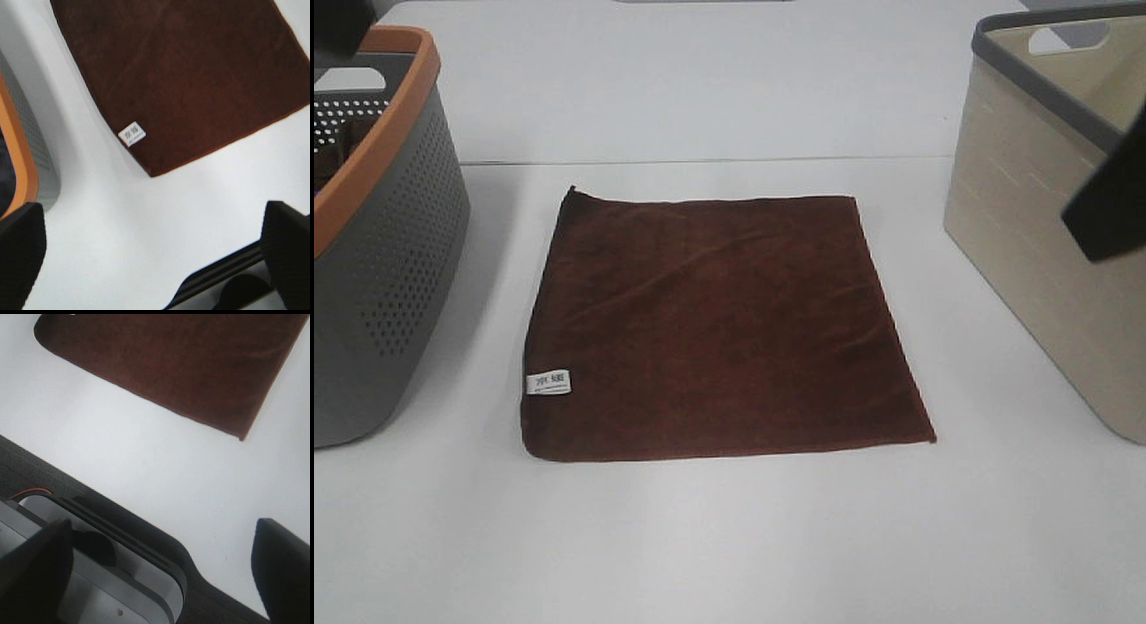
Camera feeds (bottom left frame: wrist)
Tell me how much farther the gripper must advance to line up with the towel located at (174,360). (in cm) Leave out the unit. 33.0
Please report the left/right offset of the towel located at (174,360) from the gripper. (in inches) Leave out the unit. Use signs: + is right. 0.9
